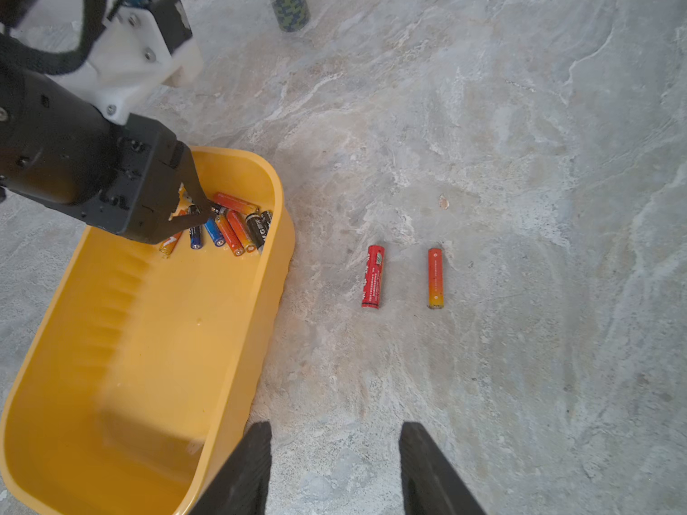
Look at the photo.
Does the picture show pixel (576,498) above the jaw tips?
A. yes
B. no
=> B.
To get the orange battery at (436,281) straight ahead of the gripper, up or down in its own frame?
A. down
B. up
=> A.
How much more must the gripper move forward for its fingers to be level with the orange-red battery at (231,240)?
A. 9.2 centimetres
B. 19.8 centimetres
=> B.
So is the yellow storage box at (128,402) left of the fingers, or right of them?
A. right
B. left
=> B.
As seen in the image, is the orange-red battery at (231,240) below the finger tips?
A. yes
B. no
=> B.
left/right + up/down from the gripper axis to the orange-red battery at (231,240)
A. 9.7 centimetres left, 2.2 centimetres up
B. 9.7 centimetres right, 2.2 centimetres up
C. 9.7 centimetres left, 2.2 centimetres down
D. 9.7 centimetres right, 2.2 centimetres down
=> C.
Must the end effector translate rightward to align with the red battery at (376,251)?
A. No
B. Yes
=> B.
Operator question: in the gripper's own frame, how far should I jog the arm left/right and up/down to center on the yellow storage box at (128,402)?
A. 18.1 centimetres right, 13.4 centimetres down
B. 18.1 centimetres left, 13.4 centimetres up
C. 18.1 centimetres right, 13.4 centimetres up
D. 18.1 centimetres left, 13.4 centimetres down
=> D.
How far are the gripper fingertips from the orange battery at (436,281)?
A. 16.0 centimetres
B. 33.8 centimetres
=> A.
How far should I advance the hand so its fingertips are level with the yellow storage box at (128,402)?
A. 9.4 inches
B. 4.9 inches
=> B.
